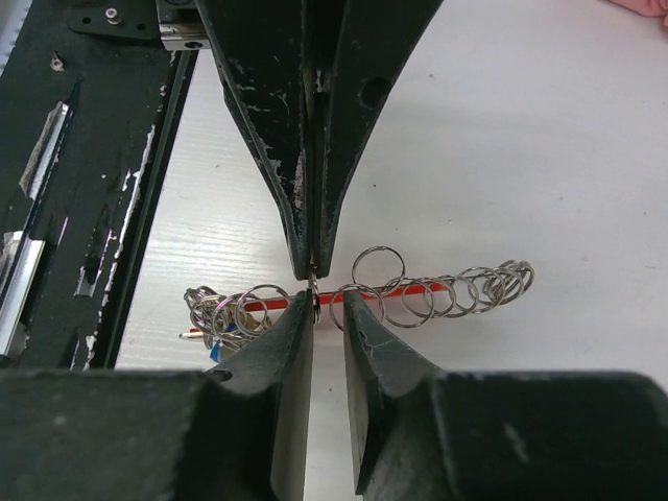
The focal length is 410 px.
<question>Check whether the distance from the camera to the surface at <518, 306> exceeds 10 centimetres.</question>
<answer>yes</answer>
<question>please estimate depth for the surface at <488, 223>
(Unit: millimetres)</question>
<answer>267 millimetres</answer>
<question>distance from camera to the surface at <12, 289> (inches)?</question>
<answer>9.4 inches</answer>
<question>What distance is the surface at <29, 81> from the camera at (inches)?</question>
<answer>11.0 inches</answer>
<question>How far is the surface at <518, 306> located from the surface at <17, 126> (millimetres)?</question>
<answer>347 millimetres</answer>
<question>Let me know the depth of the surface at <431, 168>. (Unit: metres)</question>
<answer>0.278 metres</answer>
